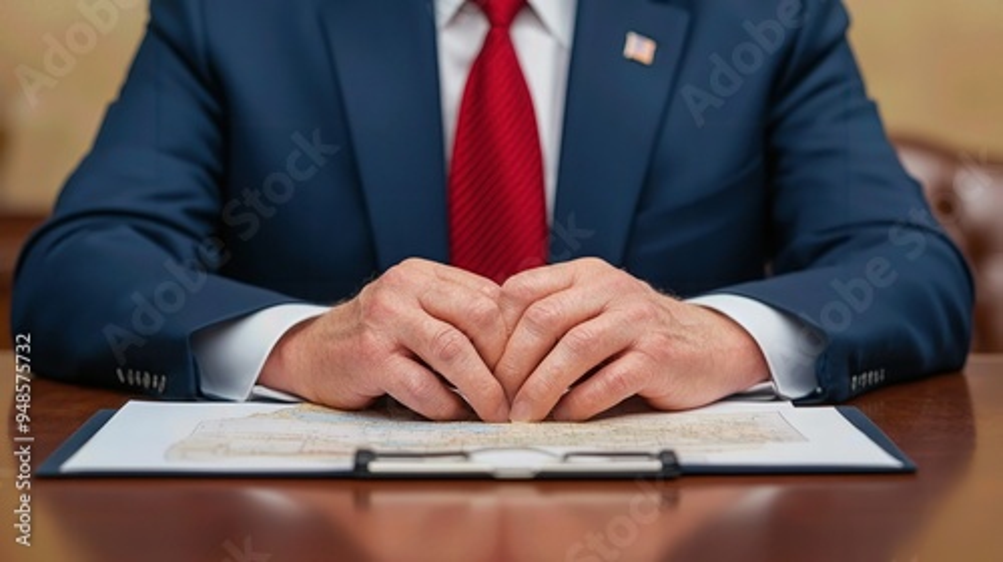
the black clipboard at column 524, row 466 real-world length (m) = 0.345
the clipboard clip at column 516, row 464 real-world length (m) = 0.126
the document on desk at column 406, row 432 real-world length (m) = 0.346
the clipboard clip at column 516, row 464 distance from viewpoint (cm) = 90.1
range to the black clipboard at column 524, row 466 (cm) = 89.8
